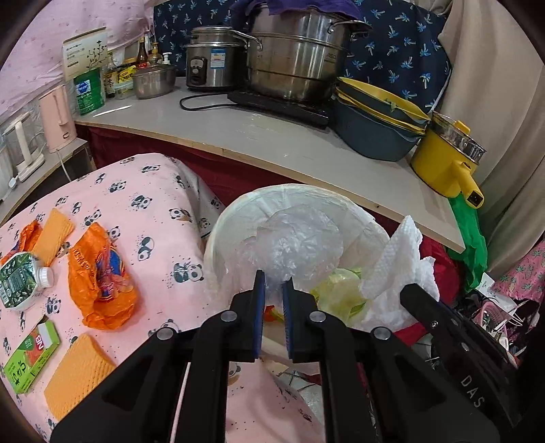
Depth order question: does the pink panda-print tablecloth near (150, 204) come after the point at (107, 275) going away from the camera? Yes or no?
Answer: yes
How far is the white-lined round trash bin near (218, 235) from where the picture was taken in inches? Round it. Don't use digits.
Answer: ten inches
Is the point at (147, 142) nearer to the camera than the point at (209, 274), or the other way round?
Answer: the point at (209, 274)
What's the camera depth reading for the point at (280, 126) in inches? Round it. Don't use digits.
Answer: eighteen inches
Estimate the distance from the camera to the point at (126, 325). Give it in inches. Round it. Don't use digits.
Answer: six inches
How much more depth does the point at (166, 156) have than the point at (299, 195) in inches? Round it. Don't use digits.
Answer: two inches
